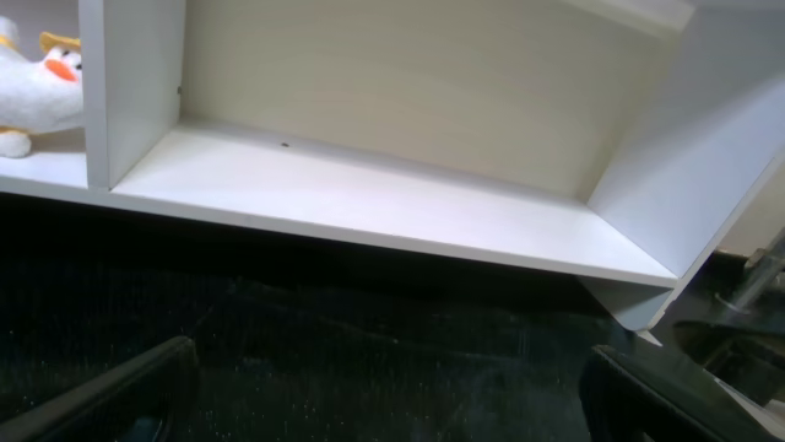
Robot, how far forward along the gripper's axis is the white duck plush near (30, 91) from your fingertips (inches)?

About 7.3 inches along the axis.

The white duck plush near (30, 91), relative to the gripper: left side or right side?

I'm going with left.

